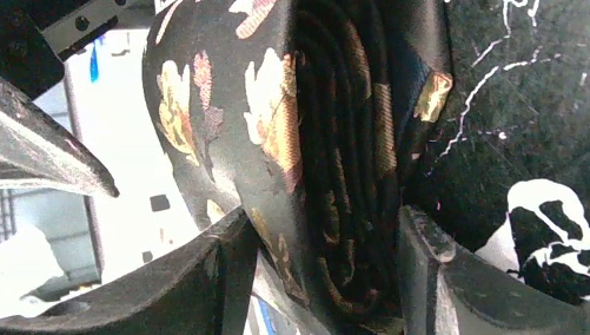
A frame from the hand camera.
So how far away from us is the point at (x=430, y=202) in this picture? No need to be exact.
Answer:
14 cm
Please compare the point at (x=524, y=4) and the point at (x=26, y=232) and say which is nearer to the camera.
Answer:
the point at (x=524, y=4)
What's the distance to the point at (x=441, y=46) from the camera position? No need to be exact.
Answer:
12 cm
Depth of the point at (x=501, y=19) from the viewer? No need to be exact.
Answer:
10 cm
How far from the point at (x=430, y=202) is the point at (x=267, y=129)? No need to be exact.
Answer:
6 cm
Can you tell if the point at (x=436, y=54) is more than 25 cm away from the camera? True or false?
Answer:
false
